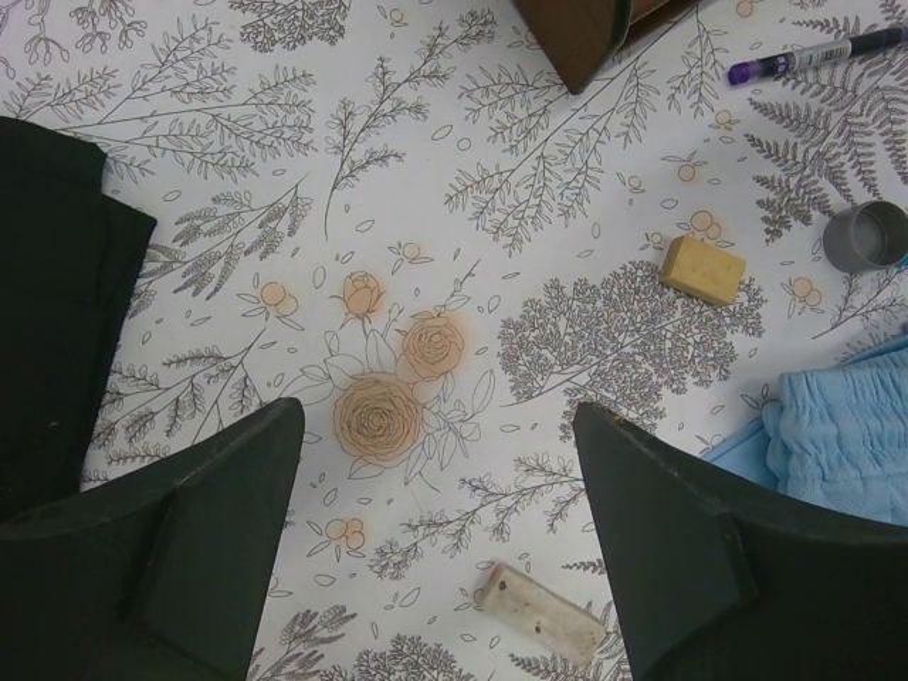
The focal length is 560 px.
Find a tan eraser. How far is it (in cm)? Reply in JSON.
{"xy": [698, 268], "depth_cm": 25.0}
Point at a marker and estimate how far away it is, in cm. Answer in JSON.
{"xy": [846, 48], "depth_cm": 26.3}
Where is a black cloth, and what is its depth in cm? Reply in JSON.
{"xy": [74, 244], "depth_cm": 22.8}
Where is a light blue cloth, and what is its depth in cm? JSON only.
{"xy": [827, 446], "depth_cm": 22.3}
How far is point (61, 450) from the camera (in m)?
0.224
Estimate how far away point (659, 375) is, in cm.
26.0
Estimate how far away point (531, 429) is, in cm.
25.4
